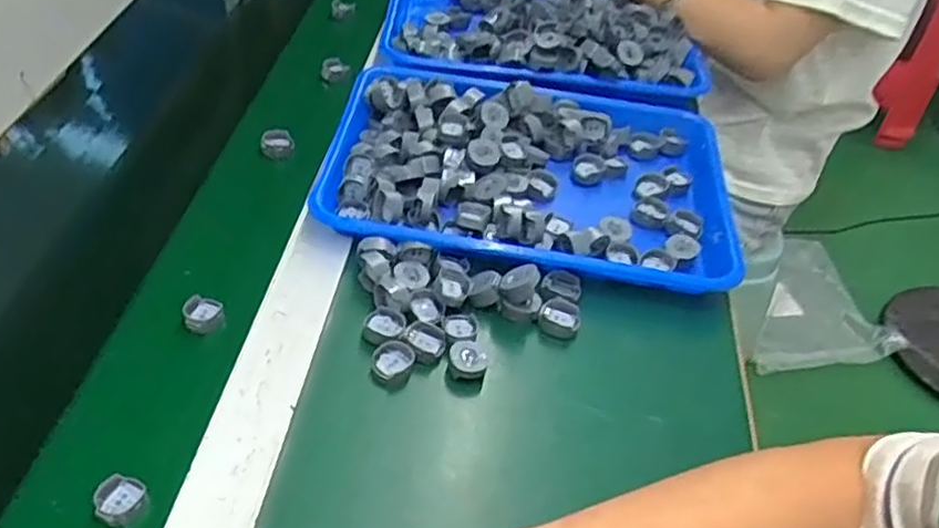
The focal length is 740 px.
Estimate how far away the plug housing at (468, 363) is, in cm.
50.6
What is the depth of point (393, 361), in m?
0.498
